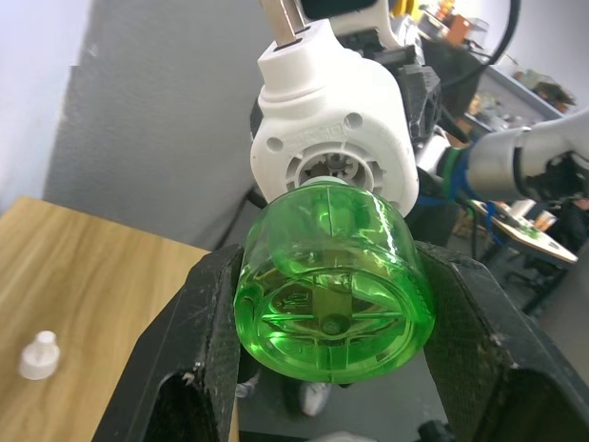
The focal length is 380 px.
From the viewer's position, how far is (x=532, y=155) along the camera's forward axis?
30.4 cm

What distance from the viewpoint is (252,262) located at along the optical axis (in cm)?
8.2

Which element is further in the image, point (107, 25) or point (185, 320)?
point (107, 25)

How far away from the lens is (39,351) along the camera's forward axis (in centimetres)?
29.3

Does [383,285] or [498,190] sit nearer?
[383,285]

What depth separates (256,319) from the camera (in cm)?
8.2

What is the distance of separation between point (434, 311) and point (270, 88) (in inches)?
3.10

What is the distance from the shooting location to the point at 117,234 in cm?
47.9

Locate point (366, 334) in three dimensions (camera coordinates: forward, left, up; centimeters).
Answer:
(8.4, -1.6, -2.6)

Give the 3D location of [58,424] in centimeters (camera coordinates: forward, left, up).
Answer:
(27.4, 17.5, -15.0)

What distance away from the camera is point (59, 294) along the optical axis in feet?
1.201

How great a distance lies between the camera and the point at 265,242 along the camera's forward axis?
0.086 metres

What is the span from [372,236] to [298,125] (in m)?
0.048

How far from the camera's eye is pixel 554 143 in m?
0.291

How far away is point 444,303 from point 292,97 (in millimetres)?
72

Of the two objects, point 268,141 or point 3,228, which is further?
point 3,228

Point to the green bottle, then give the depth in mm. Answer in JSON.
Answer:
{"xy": [331, 293], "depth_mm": 79}
